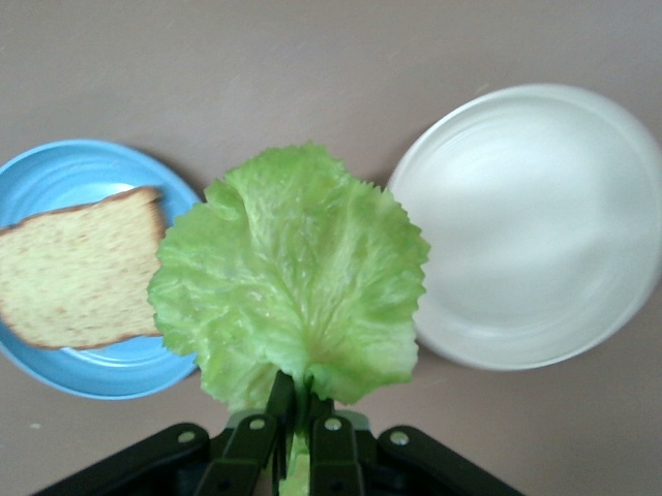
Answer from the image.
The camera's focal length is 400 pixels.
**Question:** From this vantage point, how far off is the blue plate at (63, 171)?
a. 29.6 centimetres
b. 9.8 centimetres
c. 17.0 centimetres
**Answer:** a

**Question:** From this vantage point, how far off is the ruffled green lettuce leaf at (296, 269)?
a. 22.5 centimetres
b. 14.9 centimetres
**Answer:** b

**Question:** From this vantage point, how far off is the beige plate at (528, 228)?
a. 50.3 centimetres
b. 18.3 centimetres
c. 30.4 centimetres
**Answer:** c

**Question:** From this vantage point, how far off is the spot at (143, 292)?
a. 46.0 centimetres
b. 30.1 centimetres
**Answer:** b

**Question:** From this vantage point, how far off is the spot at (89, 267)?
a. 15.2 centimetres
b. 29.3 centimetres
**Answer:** b

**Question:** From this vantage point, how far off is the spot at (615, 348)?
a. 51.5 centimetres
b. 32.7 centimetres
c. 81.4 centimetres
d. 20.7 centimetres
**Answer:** b

